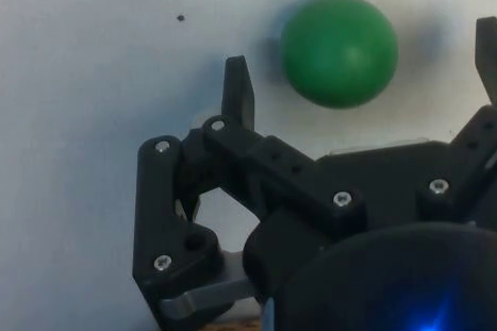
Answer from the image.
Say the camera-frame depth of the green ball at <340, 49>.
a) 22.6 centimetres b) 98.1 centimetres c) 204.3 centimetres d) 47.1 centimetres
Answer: a)
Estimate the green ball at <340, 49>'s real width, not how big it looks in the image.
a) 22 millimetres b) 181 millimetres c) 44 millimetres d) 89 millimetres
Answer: c)
